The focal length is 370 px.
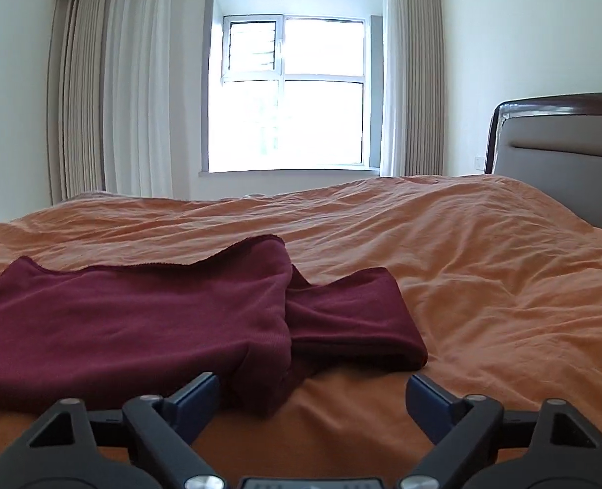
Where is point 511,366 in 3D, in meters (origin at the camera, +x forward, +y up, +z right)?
(0.201, -0.076, 0.137)

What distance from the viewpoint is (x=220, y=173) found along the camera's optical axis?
282.1 centimetres

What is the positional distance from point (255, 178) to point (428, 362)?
2713 mm

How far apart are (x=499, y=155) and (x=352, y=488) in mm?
1885

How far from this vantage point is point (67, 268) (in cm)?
45.7

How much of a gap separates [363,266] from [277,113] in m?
3.232

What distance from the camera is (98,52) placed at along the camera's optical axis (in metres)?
2.383

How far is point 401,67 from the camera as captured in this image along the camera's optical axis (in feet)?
8.330

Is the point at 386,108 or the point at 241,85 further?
the point at 241,85

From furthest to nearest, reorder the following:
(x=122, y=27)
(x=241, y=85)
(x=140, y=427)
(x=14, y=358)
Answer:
1. (x=241, y=85)
2. (x=122, y=27)
3. (x=14, y=358)
4. (x=140, y=427)

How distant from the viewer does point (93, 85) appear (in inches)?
96.32

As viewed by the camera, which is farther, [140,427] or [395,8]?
[395,8]

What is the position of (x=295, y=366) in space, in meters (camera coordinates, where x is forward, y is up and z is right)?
(0.202, -0.069, -0.003)

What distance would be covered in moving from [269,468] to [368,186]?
0.810 meters

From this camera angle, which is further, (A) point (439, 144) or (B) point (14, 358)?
(A) point (439, 144)

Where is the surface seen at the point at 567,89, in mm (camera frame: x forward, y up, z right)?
(1184, 721, 1130)

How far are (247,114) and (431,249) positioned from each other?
3.200m

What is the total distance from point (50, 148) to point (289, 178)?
206.0 cm

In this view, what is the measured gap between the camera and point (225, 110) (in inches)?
128.86

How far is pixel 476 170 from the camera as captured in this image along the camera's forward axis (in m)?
2.173

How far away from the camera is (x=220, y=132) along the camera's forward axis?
3.071 meters

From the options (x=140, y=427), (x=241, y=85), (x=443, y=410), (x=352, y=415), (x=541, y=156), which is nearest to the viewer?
(x=140, y=427)

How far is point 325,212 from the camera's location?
76.8cm
